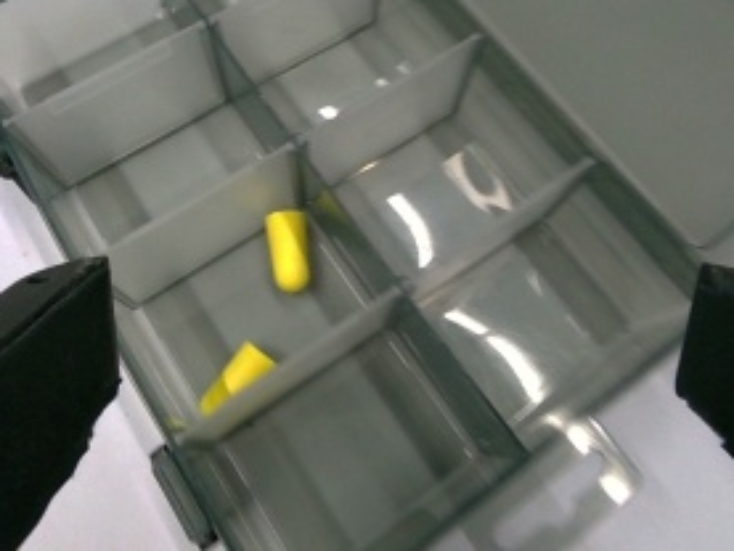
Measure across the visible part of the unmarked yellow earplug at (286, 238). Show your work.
Physical size ≈ 2.5 cm
Endpoints: (284, 210), (292, 292)
Size in pixels = √((292 − 284)² + (292 − 210)²) = 82 px
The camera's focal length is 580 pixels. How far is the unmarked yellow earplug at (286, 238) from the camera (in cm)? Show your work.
Depth = focal length × physical size / size in pixels = 580 × 2.5 / 82 = 17.7 cm
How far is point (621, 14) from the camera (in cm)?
21.7
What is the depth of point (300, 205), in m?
0.18
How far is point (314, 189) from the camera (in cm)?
16.3
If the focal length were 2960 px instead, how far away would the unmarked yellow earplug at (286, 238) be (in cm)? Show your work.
Depth = focal length × physical size / size in pixels = 2960 × 2.5 / 82 = 90.2 cm
